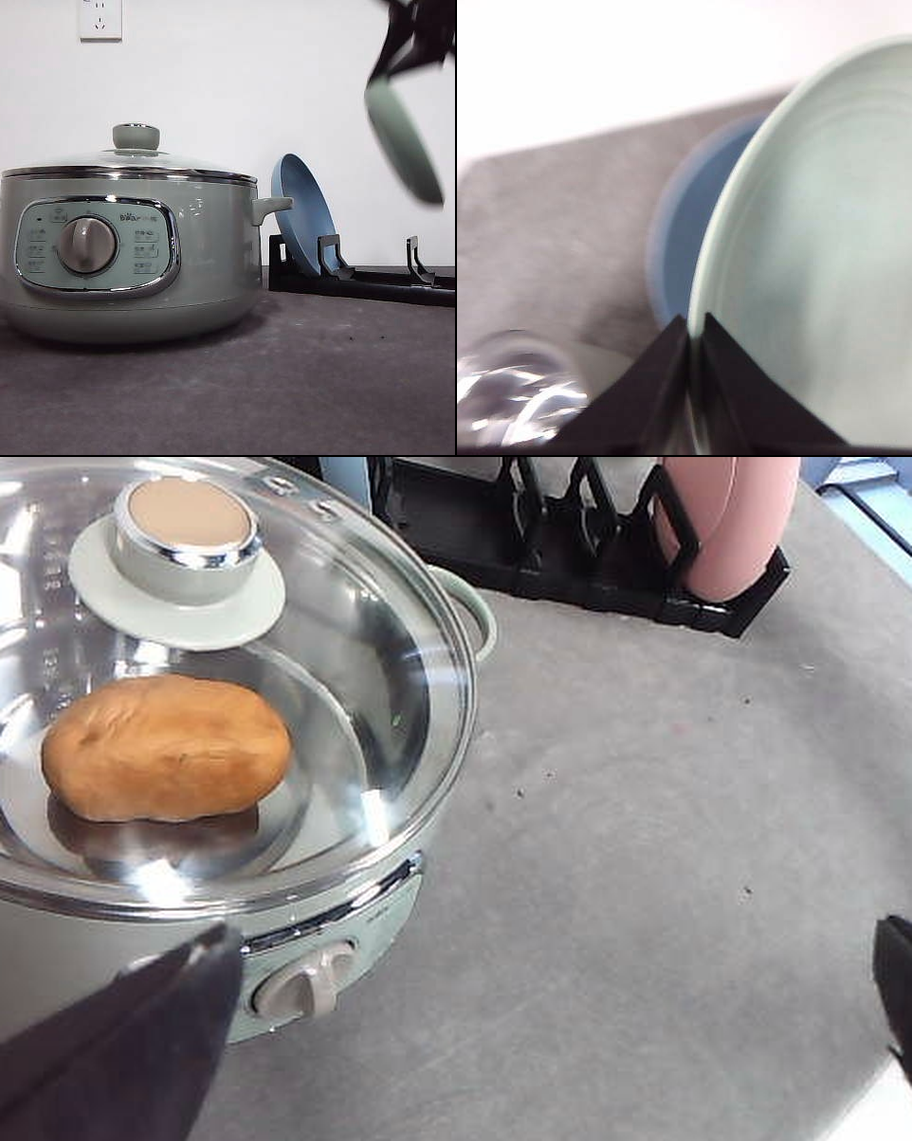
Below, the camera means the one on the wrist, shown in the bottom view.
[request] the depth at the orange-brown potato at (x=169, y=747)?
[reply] 0.346 m
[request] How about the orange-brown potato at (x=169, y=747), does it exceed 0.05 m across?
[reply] Yes
